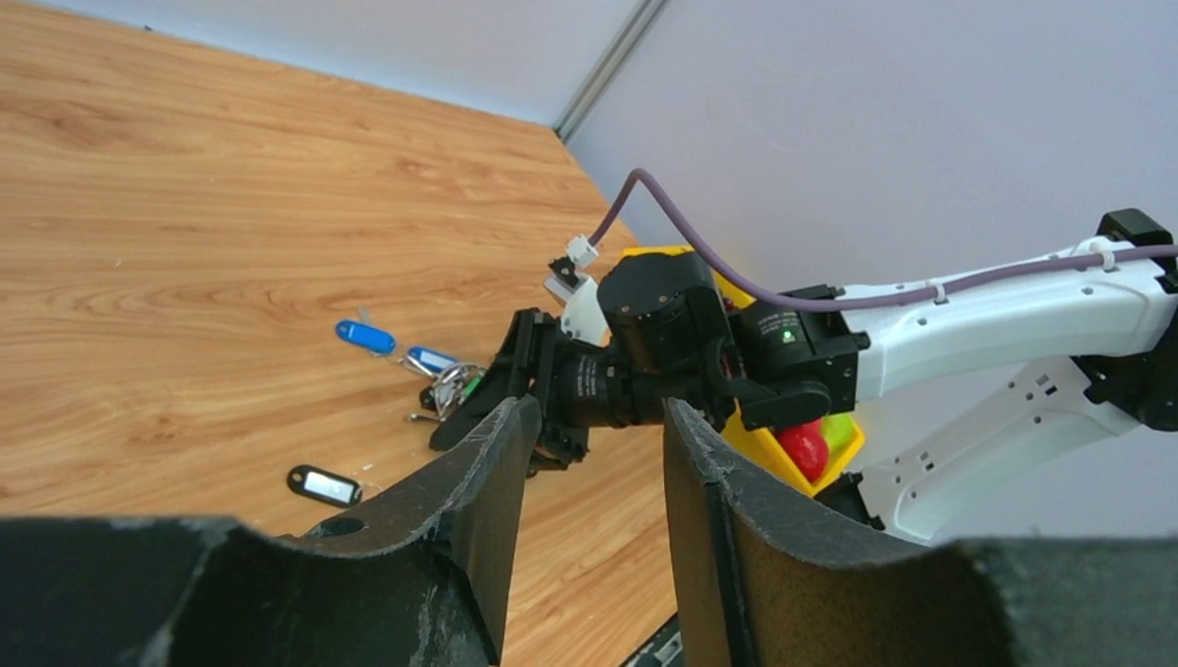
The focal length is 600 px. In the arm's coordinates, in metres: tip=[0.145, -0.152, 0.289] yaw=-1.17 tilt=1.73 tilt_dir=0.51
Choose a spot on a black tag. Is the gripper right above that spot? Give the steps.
Black tag: at (324, 487)
Where the gripper would land: below the picture
Offset right in the picture ≈ -0.023 m
Offset up in the picture ≈ 0.136 m
Picture right, in the arm's axes = (cos(yaw), sin(yaw)) = (cos(-1.17), sin(-1.17)) = (0.390, -0.921)
Picture up, in the arm's axes = (-sin(yaw), cos(yaw)) = (0.921, 0.390)
Move = offset right · picture right + offset up · picture up = -0.023 · (0.390, -0.921) + 0.136 · (0.921, 0.390) = (0.116, 0.074) m
Goal = tip + move = (0.145, -0.152) + (0.116, 0.074) = (0.261, -0.078) m
Length of the move = √(0.116² + 0.074²) = 0.138 m
Lined up (within 0.02 m)? 0.138 ≥ 0.02, so no
